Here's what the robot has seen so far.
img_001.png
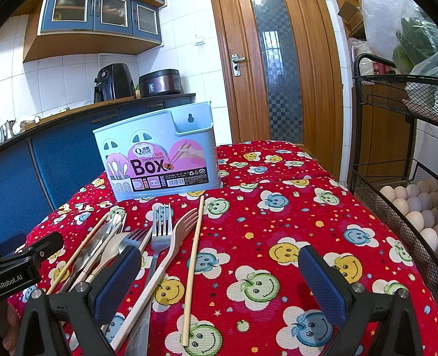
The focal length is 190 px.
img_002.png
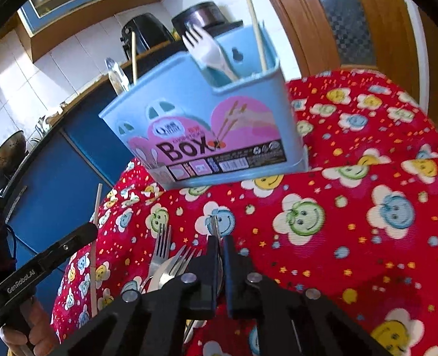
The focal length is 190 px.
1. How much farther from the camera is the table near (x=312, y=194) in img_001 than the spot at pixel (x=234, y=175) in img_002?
5.0 centimetres
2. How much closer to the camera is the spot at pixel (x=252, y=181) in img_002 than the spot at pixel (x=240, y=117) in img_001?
123.6 centimetres
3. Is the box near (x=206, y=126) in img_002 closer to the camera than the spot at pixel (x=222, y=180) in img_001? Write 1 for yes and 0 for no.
1
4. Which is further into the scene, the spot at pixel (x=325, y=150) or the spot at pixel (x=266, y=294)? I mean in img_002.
the spot at pixel (x=325, y=150)
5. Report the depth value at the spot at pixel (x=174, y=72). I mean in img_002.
11.8 centimetres
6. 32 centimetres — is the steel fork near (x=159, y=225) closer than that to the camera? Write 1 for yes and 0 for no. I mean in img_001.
1
